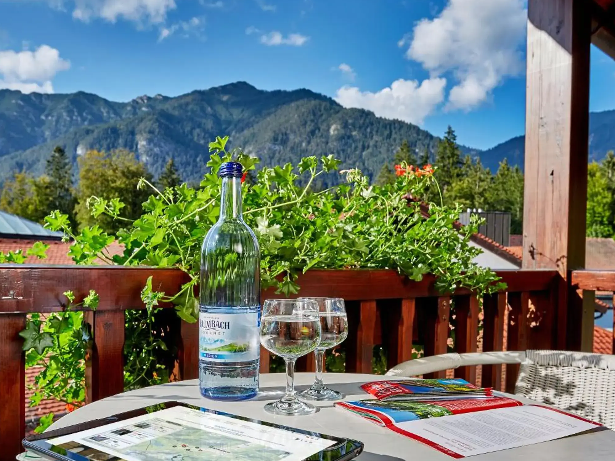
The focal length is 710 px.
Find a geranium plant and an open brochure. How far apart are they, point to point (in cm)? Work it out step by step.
Geranium plant: pixel (282, 241), depth ≈ 112.4 cm
Open brochure: pixel (472, 422), depth ≈ 69.6 cm
Gap in the image plane ≈ 28.0 cm
Depth gap = 112.4 − 69.6 = 42.8 cm
Straight-line distance = √(gap in the image plane² + depth gap²) = √(28.0² + 42.8²) = 51.1 cm
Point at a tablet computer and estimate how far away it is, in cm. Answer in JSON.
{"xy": [198, 457], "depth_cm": 54.3}
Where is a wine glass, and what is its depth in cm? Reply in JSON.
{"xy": [290, 344], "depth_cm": 72.3}
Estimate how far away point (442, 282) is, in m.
1.40
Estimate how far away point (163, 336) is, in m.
1.10
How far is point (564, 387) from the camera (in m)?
1.10
